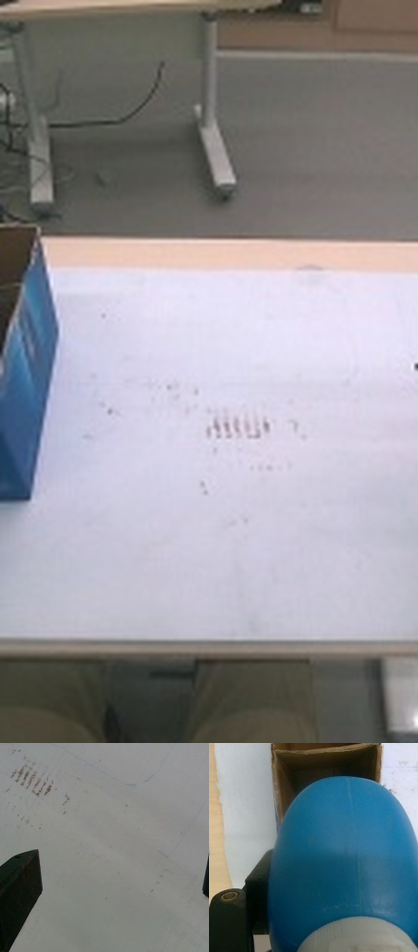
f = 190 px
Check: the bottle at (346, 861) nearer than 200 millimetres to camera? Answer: yes
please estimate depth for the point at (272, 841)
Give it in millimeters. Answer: 371 millimetres, roughly.
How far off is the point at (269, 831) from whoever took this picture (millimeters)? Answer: Depth: 367 millimetres.
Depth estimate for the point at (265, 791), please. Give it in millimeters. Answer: Roughly 350 millimetres.
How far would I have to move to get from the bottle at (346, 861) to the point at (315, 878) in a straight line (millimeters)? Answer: They're about 12 millimetres apart.
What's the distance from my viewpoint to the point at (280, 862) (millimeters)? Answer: I'd say 73 millimetres.
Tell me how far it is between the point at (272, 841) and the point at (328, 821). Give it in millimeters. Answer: That's roughly 312 millimetres.
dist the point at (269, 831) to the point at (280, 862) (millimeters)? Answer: Close to 305 millimetres.
